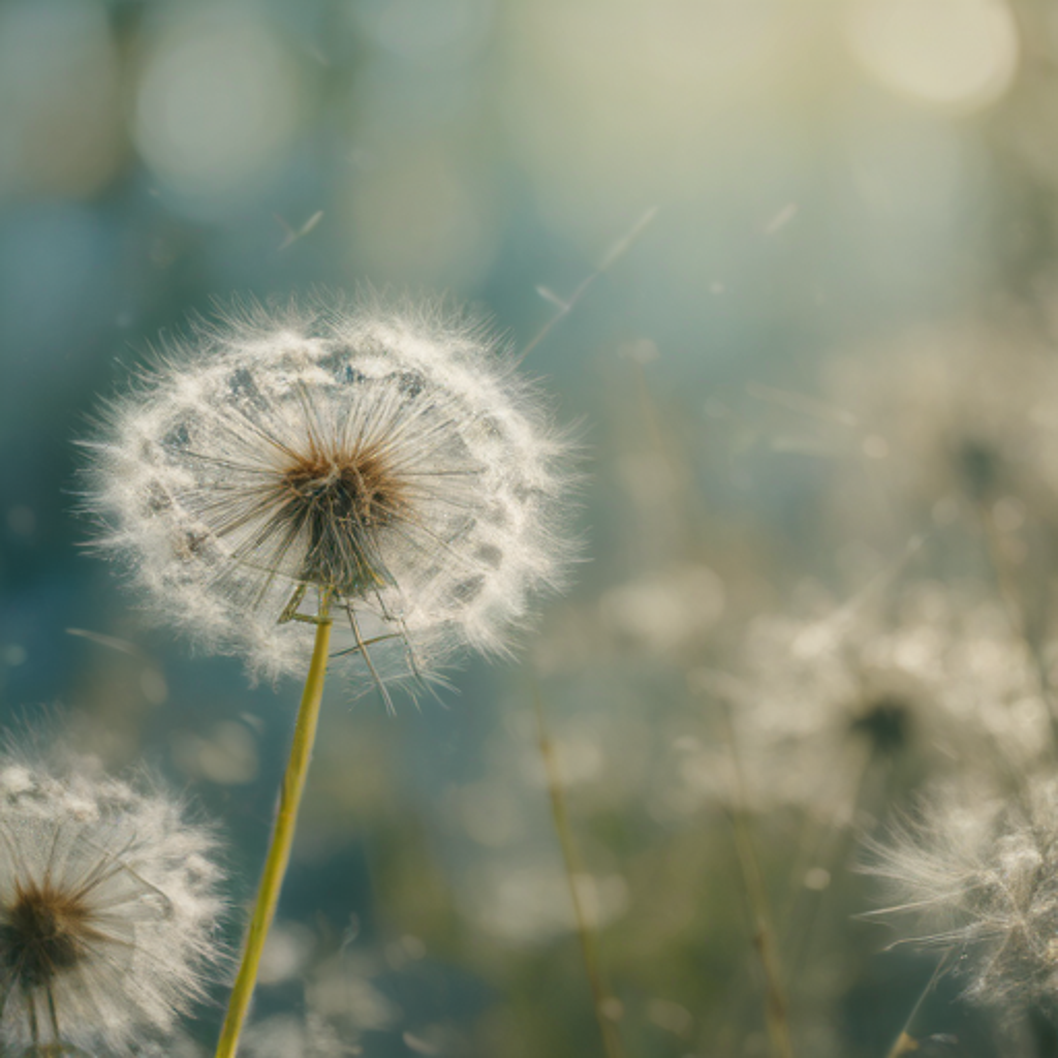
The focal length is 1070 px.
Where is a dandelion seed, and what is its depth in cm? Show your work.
Pixel: (335, 486)
Edge pixels: (91, 470), (554, 503)
Span in the image = sqrt((554 - 91)**2 + (503 - 470)**2) = 464 px
True span ~ 4.5 cm
Depth = focal length * true span / span in the image = 1070 * 4.5 / 464 = 10.4 cm
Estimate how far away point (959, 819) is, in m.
0.10
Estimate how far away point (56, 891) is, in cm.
9.1
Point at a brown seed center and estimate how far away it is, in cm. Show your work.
Pixel: (344, 515)
Edge pixels: (344, 453), (344, 592)
Span in the image = 592 - 453 = 139 px
True span ~ 1.3 cm
Depth = focal length * true span / span in the image = 1070 * 1.3 / 139 = 10.0 cm
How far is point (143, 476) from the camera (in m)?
0.10
